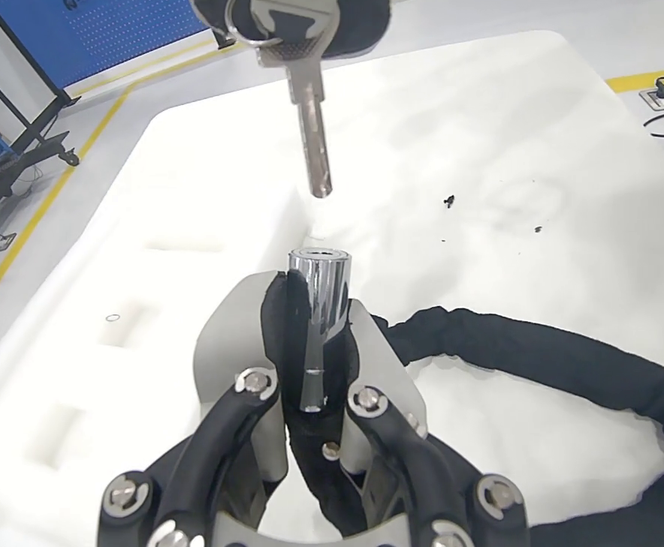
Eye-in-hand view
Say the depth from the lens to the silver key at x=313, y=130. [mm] 109 mm
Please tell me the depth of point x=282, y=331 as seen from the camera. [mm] 101 mm
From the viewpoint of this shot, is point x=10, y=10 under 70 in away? no
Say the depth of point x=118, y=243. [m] 0.33 m
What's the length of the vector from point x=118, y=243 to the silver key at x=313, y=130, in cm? 30 cm
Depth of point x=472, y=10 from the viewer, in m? 2.14 m
